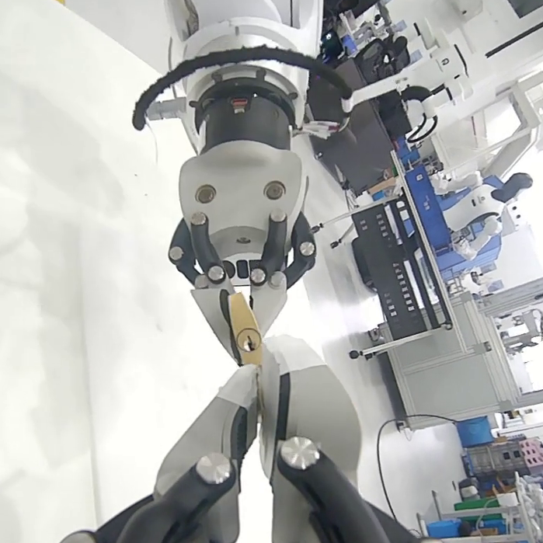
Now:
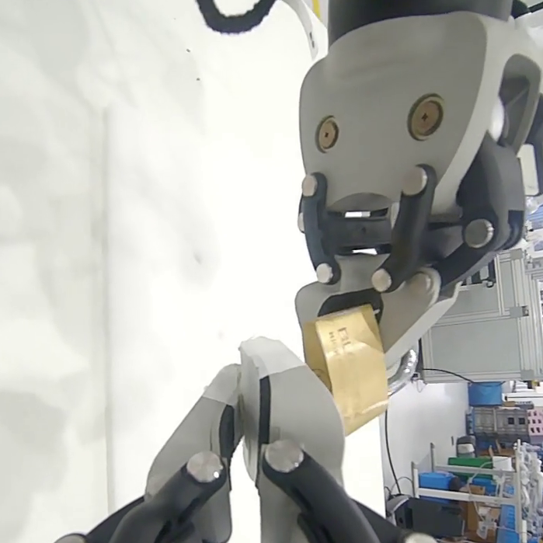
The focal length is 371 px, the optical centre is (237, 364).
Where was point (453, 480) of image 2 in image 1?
[462, 525]
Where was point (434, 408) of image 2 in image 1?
[428, 455]
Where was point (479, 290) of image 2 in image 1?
[441, 334]
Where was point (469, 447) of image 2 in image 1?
[472, 489]
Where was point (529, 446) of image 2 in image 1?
[530, 478]
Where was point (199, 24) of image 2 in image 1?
[142, 156]
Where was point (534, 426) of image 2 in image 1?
[529, 457]
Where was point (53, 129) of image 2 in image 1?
[37, 243]
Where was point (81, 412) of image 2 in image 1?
[70, 453]
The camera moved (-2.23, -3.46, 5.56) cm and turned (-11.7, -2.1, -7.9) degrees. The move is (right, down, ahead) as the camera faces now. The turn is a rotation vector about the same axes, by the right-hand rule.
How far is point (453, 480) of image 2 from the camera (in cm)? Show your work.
In image 1: (462, 525)
Lens distortion: too large to triangulate
Depth by eye ≈ 297.9 cm
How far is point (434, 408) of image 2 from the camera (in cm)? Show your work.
In image 1: (428, 455)
Lens distortion: small
Corrected for the turn = (428, 455) rotated by (11.7, 2.1, 7.9) degrees = (429, 404)
Disparity in x = 429 - 434 = -5 px, too small to triangulate
Depth by eye ≈ 366.9 cm
